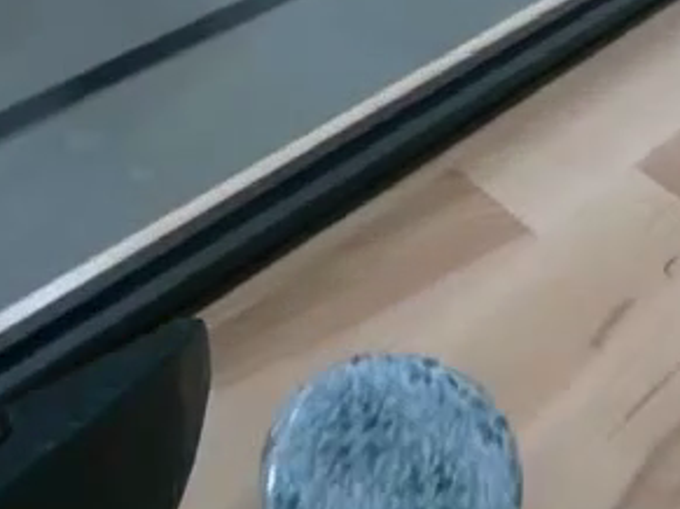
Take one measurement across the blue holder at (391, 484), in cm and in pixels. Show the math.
Actual span ≈ 5.9 cm
Edges: (262, 499), (518, 483)
Span in pixels = √((518 − 262)² + (499 − 483)²) = 256 px
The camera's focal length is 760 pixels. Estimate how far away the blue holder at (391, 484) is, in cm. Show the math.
Distance = focal length × actual span / span in pixels = 760 × 5.9 / 256 = 17.5 cm
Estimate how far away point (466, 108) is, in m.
0.29
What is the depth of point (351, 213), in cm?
26.9
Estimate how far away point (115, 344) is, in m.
0.23
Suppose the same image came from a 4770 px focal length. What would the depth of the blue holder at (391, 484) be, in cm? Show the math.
Distance = focal length × actual span / span in pixels = 4770 × 5.9 / 256 = 109.9 cm
